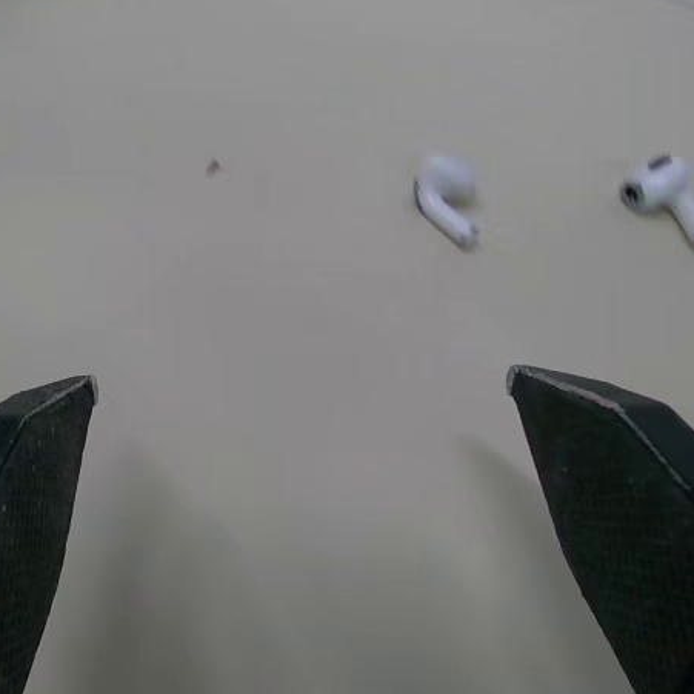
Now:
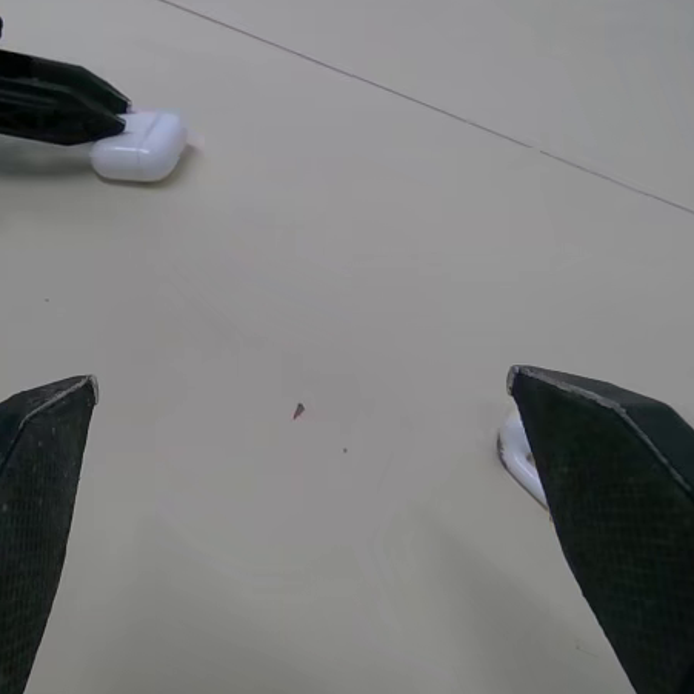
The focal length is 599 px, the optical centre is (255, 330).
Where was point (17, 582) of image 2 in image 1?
on the gripper
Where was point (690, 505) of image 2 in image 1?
on the gripper
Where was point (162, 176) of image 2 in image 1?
out of view
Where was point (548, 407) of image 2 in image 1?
on the gripper
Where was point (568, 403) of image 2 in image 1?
on the gripper
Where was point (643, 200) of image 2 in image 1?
out of view
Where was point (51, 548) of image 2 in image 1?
on the gripper
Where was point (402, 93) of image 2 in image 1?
out of view
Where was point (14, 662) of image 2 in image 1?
on the gripper
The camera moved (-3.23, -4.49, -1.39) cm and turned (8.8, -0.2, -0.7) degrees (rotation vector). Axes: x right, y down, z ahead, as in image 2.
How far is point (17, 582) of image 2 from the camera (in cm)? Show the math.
Match in image 1: it moves with the camera, so can't triangulate
Depth by eye ≈ 6.9 cm
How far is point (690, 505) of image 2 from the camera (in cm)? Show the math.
Match in image 1: it moves with the camera, so can't triangulate
Depth by eye ≈ 6.1 cm
